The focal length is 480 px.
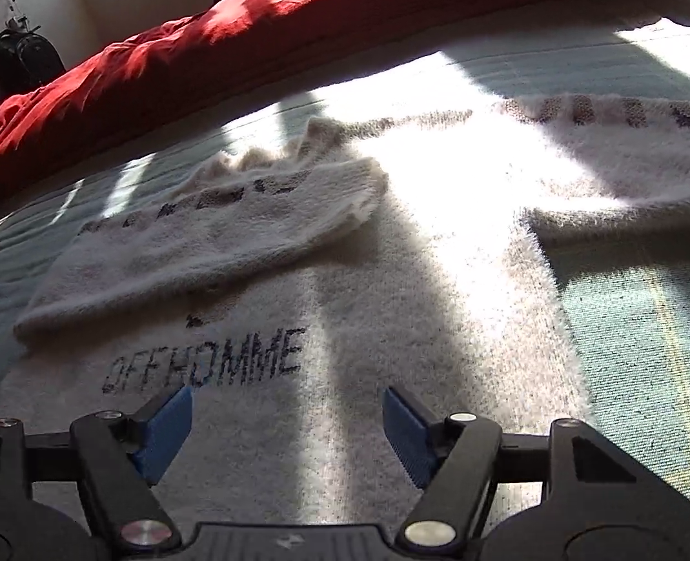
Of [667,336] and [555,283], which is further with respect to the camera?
[555,283]

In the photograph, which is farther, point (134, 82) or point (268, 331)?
point (134, 82)

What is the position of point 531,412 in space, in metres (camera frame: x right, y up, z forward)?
(0.086, -0.059, 0.201)

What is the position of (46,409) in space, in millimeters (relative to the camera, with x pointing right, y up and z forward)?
(-224, -99, 306)

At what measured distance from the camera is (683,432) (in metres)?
0.17

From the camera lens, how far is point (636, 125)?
1.049ft

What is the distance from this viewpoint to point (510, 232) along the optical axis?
0.28 metres

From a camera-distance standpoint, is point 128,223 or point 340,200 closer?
point 340,200

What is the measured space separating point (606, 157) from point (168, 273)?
0.34m

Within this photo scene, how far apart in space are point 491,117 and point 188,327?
29.5 cm

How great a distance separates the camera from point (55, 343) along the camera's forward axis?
0.37 metres

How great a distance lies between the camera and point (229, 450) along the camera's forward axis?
0.24 m

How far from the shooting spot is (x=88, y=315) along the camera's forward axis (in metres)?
0.36

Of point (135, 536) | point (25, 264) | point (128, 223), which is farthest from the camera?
point (25, 264)

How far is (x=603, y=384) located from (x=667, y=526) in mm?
170

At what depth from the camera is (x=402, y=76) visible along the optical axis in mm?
554

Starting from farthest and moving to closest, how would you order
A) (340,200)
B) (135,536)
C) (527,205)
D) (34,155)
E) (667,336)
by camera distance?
(34,155), (340,200), (527,205), (667,336), (135,536)

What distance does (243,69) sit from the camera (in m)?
0.73

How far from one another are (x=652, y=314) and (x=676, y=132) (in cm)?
18.6

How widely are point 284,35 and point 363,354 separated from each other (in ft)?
2.04

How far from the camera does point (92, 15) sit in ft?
6.87

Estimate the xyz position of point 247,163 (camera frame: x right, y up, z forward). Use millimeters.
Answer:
(-102, 124, 493)

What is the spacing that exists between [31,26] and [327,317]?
90.87 inches
